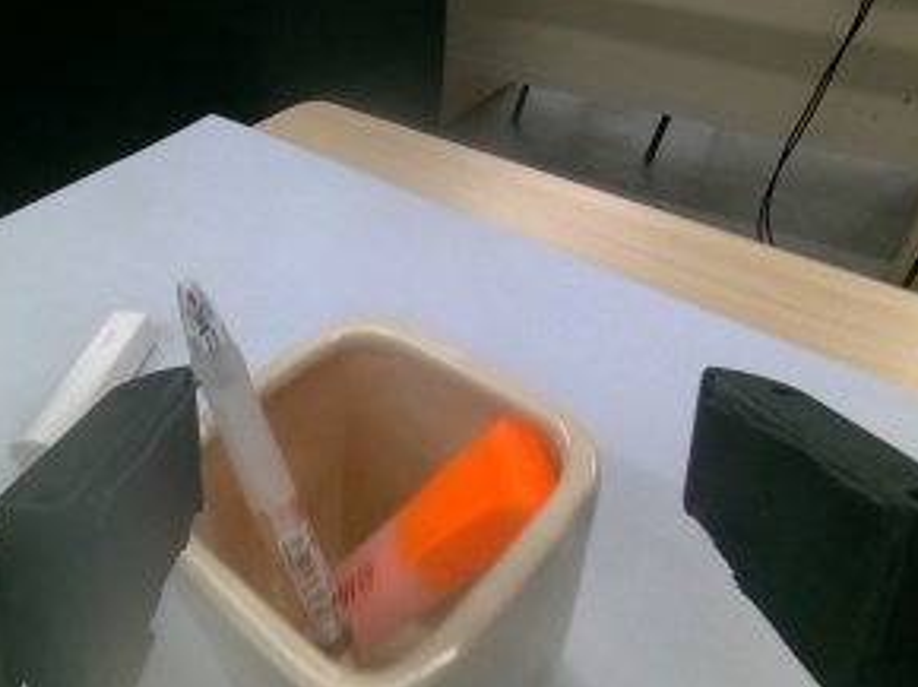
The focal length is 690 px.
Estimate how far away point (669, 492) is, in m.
0.259
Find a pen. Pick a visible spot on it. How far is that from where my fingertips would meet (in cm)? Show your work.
Where the fingertips would meet: at (435, 415), depth ≈ 11.2 cm
Pen: at (216, 356), depth ≈ 14.9 cm
Ahead = object depth - fingertip depth = 14.9 - 11.2 = 3.7 cm
Right of the fingertips ≈ -4.4 cm
Down from the fingertips ≈ -1.0 cm
Total distance = sqrt(ahead^2 + right^2 + down^2) = sqrt(3.7^2 + (-4.4)^2 + (-1.0)^2) = 5.8 cm
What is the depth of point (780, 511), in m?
0.082
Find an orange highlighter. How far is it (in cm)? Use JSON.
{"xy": [470, 511], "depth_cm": 14.5}
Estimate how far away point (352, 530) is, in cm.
22.5
